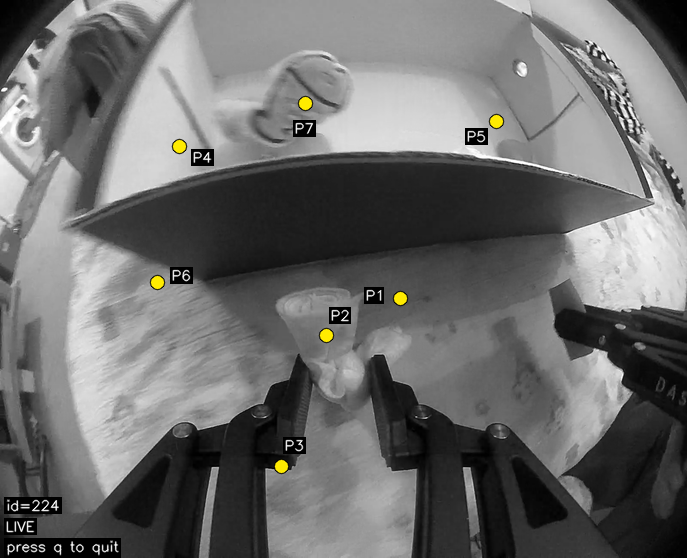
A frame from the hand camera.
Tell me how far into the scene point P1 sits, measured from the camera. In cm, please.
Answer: 16.1
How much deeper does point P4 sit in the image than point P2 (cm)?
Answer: 3.4
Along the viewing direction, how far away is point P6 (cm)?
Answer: 15.3
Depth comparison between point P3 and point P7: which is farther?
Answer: point P7
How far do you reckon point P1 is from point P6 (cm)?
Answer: 16.6
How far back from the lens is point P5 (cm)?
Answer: 19.9
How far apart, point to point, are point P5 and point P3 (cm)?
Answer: 32.4
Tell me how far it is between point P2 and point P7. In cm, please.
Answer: 10.6
